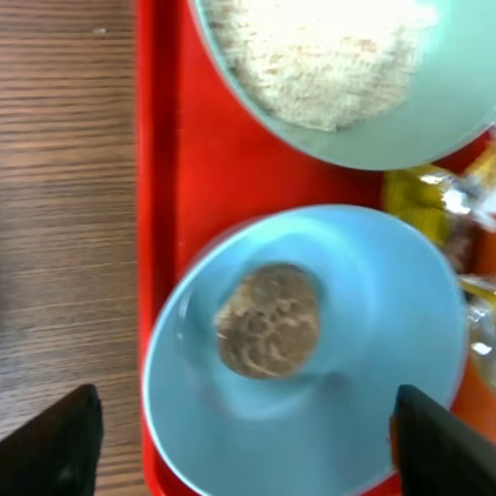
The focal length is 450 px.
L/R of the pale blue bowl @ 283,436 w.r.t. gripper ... right
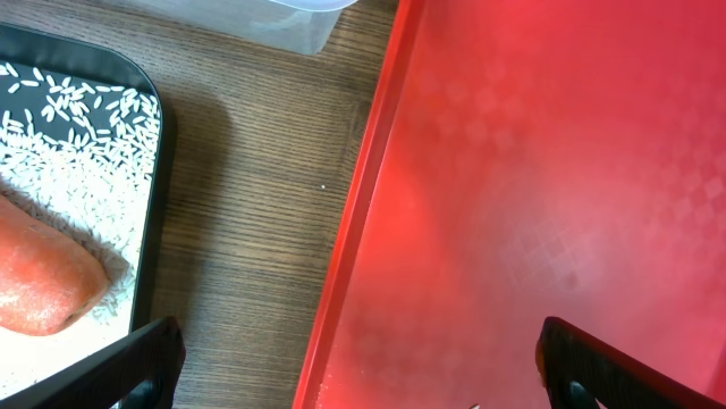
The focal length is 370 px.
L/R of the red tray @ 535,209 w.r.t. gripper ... right
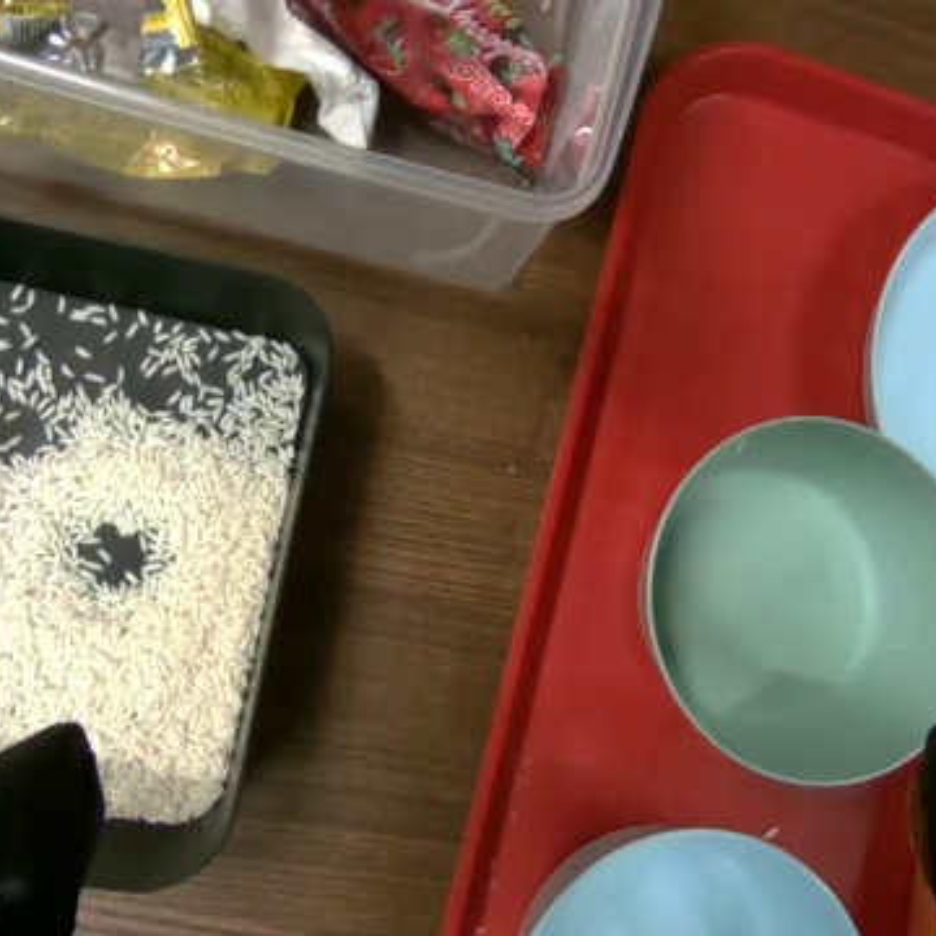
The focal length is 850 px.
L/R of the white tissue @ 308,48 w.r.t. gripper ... left
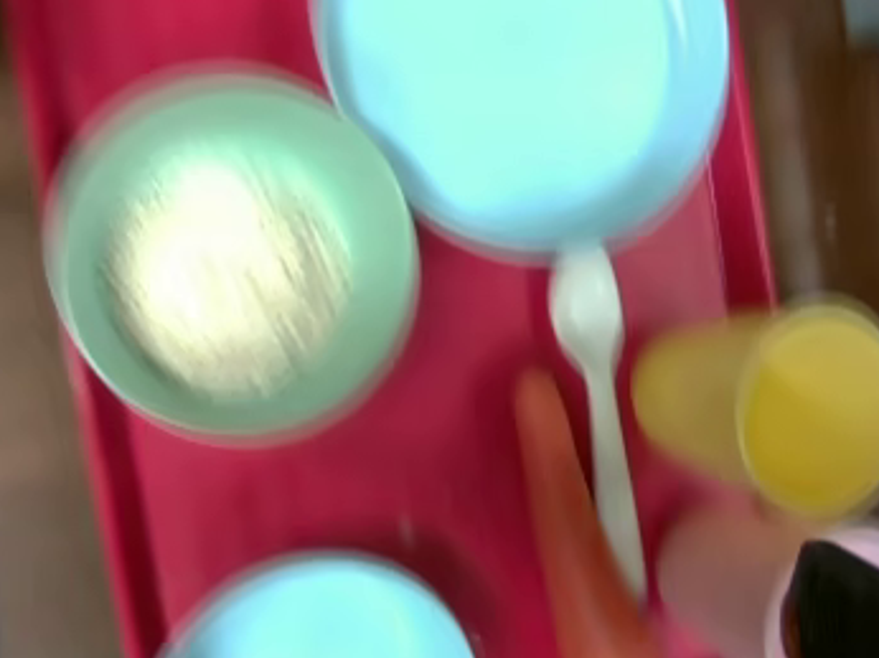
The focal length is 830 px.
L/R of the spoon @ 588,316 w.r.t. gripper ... right
